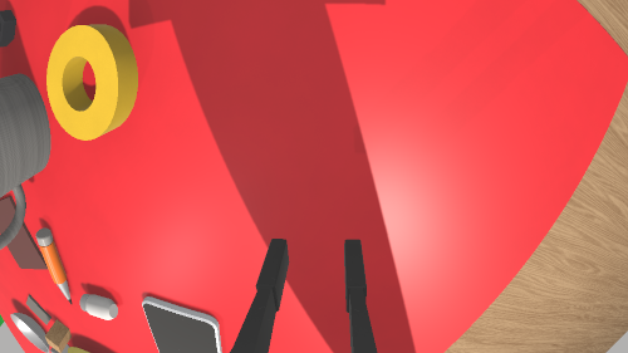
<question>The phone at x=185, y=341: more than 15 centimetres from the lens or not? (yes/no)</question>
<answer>yes</answer>
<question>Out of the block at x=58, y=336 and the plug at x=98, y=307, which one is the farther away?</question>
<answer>the block</answer>
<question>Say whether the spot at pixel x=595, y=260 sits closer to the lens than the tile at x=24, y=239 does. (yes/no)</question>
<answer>no</answer>
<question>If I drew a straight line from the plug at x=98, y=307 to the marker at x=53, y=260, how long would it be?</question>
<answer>6.3 centimetres</answer>
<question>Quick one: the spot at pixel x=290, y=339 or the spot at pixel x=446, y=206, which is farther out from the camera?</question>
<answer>the spot at pixel x=290, y=339</answer>
